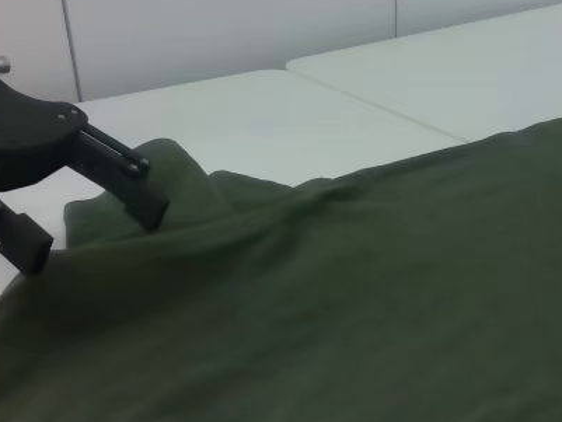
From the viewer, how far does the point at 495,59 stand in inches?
35.28

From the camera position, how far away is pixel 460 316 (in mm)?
431

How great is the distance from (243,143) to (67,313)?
28.4 centimetres

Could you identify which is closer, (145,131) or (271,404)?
(271,404)

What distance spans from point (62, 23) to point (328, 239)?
0.452 metres

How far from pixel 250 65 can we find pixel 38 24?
0.233 meters

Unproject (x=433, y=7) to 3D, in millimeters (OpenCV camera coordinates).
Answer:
(190, -253, 1043)

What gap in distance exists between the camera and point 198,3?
0.899 m

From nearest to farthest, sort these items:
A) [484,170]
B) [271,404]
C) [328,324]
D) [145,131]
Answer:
[271,404] → [328,324] → [484,170] → [145,131]

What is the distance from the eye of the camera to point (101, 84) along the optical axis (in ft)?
2.889

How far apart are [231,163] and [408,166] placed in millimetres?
139

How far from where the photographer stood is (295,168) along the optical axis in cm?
63.8

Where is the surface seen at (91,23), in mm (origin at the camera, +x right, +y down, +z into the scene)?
(-188, -187, 855)

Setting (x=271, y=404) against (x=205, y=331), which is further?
(x=205, y=331)

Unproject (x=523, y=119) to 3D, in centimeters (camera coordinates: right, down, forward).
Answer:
(20.5, -7.7, 70.8)

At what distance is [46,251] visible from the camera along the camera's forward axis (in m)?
0.437

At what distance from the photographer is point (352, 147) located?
67.2 cm

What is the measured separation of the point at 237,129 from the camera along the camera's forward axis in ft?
2.397

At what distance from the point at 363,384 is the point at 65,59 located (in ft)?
1.903

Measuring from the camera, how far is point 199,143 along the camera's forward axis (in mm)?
706

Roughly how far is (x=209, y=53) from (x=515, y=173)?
17.08 inches

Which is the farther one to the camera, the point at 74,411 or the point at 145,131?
the point at 145,131

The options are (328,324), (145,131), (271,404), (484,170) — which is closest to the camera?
(271,404)
